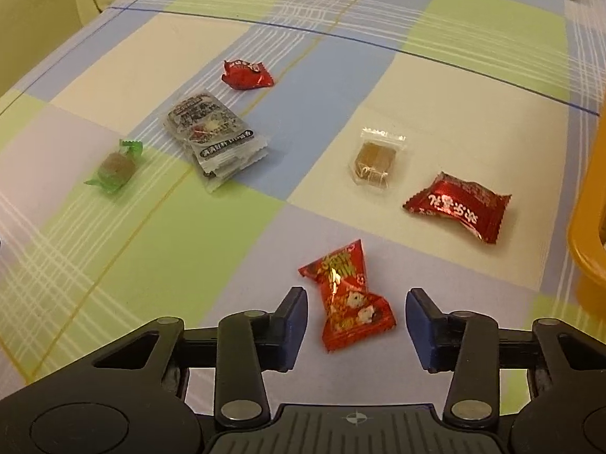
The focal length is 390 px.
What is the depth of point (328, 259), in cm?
18.2
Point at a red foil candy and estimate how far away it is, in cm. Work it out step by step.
Location: (469, 203)
Edge pixels: (422, 190), (501, 220)
Size in the image = √((501 - 422)² + (220 - 190)²) = 85 px
True size ≈ 4.6 cm
Depth = focal length × true size / size in the image = 390 × 4.6 / 85 = 21.1 cm
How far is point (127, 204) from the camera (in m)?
0.221
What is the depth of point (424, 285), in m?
0.189
